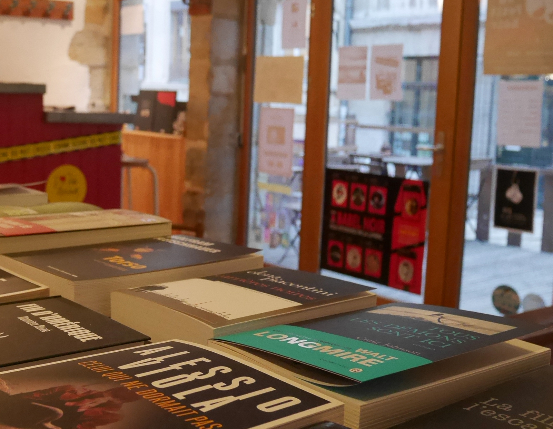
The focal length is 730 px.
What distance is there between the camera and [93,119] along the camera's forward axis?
4.04 metres

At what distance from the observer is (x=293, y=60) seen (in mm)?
4586

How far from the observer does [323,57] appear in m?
4.38

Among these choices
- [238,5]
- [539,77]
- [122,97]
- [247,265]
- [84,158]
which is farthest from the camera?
[122,97]

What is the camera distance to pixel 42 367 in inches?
23.7

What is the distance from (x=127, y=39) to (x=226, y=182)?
1.97m

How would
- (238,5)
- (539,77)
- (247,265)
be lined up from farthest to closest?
(238,5)
(539,77)
(247,265)

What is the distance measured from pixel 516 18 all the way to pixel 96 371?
330 centimetres

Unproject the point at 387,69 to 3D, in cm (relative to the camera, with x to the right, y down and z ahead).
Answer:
(61, -80, 401)

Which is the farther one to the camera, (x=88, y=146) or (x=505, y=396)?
(x=88, y=146)

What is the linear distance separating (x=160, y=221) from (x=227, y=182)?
382 centimetres

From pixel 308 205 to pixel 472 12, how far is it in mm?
1525

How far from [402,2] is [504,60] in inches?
28.3

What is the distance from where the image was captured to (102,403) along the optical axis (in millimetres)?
530

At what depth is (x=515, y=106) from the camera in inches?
137

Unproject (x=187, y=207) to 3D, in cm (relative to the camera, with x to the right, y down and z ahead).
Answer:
(-61, -5, 496)

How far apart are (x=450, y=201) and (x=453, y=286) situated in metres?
0.44

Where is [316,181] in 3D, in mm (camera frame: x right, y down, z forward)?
(241, -207, 4492)

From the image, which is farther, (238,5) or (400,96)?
(238,5)

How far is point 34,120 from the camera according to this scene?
12.7 ft

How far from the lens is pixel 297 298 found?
0.81m

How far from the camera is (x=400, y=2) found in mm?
3940

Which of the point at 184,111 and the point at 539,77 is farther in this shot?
the point at 184,111
